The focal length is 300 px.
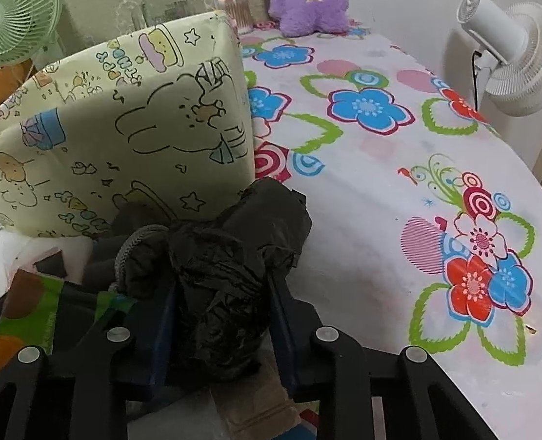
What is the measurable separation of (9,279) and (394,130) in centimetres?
29.6

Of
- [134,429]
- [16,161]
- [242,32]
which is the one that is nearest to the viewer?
[134,429]

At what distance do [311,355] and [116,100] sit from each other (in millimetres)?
120

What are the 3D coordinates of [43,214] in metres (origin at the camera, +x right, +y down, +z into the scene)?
(-0.144, -0.001, 0.152)

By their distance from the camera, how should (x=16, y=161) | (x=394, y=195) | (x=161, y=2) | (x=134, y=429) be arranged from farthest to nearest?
1. (x=161, y=2)
2. (x=394, y=195)
3. (x=16, y=161)
4. (x=134, y=429)

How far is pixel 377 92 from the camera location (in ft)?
0.88

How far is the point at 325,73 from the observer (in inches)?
11.98

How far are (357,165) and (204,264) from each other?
140 mm

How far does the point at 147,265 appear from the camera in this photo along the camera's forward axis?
12.5 centimetres

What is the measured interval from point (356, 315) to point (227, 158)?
0.322ft

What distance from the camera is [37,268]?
12.4cm

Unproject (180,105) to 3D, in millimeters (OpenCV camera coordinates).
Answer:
(-37, -48, 115)

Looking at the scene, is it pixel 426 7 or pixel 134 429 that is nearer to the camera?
pixel 134 429

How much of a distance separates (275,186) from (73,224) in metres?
0.13

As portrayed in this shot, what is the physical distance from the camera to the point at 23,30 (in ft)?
0.85

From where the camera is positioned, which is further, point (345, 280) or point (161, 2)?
point (161, 2)

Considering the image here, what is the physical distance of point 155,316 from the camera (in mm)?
83

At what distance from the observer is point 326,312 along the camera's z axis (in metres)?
0.14

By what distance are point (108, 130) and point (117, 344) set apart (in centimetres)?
9.7

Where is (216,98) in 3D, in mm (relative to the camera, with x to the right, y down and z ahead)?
(-22, -50, 116)

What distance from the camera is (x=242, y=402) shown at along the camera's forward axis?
0.340 feet

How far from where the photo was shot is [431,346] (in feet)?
0.39
